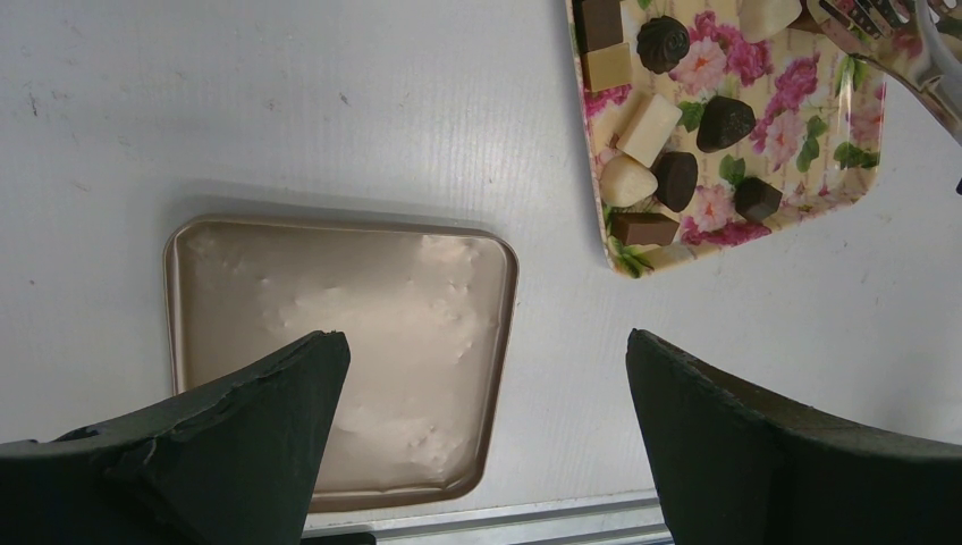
**Question:** How wide is the dark chocolate at (726,119), so I know how far to open the claw in mm?
**Answer:** 30 mm

**Question:** dist the brown chocolate at (639,229) to the dark chocolate at (726,119) in mm?
**Answer:** 83 mm

**Question:** How far from the camera would you say the brown chocolate at (639,229) is in mm?
**Answer:** 294 mm

